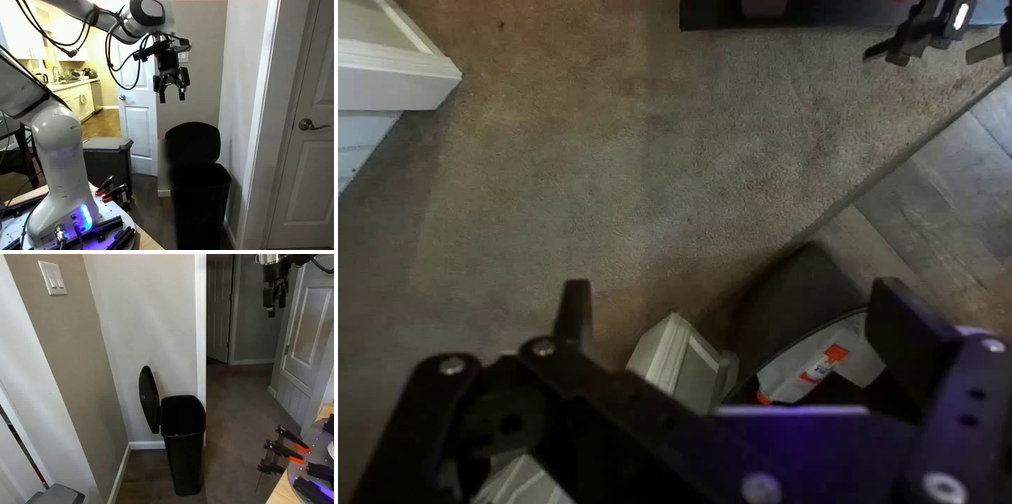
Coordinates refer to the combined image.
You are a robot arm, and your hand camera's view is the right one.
If I'm looking through this camera, how far away is the orange label at (821,364)? No need to be exact.
=> roughly 1.1 m
If I'm looking through this camera, how far away is the bin at (803,287)? No need to be exact.
=> roughly 1.0 m
If I'm looking through this camera, how far away is the point at (511,132)? No need to be exact.
=> roughly 1.3 m
